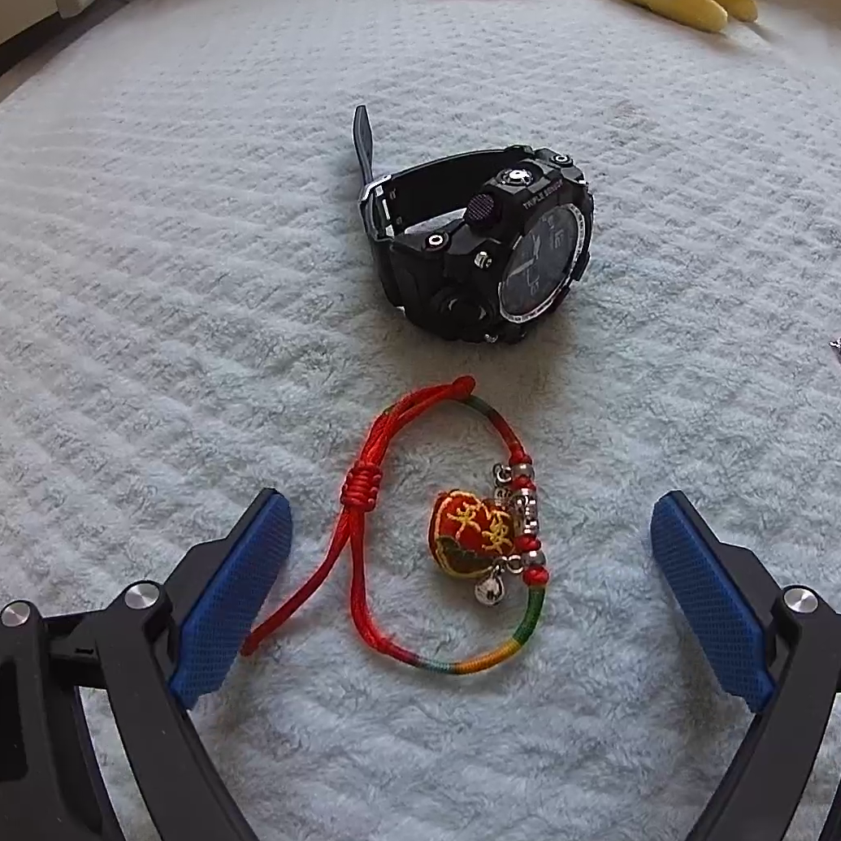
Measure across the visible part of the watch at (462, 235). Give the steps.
Real size ≈ 7.3 cm
Edge pixels: (361, 213), (588, 264)
Size in pixels = sqrt((588 - 361)^2 + (264 - 213)^2) = 233 px
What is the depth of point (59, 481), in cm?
11.2
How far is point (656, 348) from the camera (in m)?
0.15
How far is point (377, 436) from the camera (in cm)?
12.0
